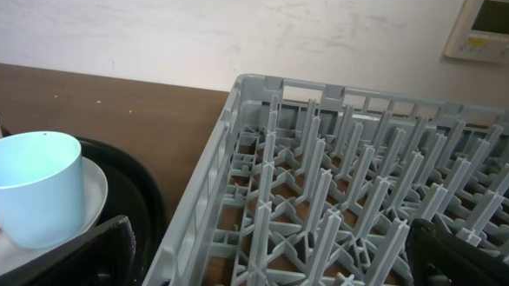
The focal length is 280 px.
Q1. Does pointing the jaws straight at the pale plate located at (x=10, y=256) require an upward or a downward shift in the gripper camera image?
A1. down

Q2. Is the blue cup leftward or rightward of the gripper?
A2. left

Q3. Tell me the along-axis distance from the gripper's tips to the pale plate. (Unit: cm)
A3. 10

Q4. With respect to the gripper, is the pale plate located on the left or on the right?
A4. left

